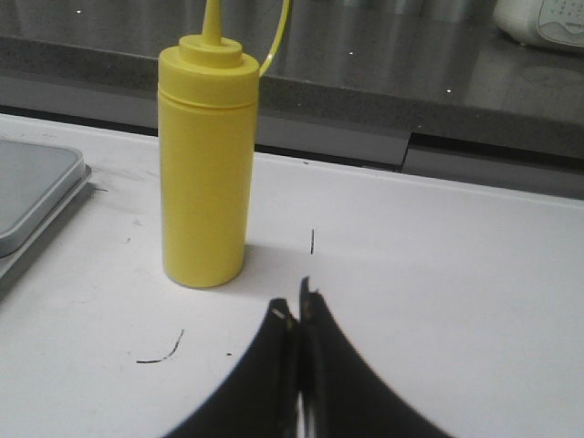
Question: What sign is the scale at column 41, row 177's horizontal offset from centre if leftward counts as positive, negative or positive?
a) negative
b) positive
Answer: b

Question: Which half of the photo should I crop off to remove the part of the scale at column 41, row 177, right or left?
a) right
b) left
Answer: b

Question: If the gripper needs to retreat from the bottle at column 207, row 78, does it go left or right from the camera's viewpoint?
a) left
b) right
Answer: b

